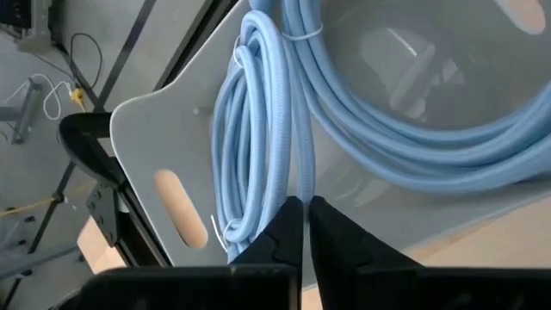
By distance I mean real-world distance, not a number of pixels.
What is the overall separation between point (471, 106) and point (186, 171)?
0.583 feet

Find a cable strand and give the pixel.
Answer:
(303, 172)

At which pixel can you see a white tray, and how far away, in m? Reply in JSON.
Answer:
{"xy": [164, 129], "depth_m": 0.186}

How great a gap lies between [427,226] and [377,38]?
0.385ft

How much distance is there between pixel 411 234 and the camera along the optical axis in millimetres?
172

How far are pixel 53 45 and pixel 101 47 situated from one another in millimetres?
555

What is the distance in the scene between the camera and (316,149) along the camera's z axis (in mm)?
193

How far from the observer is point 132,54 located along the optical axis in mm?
1552

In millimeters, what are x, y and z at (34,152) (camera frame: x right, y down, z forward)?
(-2044, -41, 2311)

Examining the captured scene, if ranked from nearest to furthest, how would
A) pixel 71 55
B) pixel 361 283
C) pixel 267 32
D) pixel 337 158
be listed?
1. pixel 361 283
2. pixel 267 32
3. pixel 337 158
4. pixel 71 55

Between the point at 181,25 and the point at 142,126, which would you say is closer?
the point at 142,126

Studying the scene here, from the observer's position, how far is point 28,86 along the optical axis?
2.088 metres

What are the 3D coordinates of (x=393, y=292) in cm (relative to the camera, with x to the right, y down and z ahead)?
(1.8, 2.0, 4.2)

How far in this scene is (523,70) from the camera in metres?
0.136

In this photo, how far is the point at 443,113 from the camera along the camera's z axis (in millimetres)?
155

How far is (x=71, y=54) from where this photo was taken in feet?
6.048

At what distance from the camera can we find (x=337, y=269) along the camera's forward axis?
6.9 cm

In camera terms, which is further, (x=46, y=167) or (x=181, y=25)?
(x=46, y=167)

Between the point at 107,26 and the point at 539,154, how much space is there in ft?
6.666
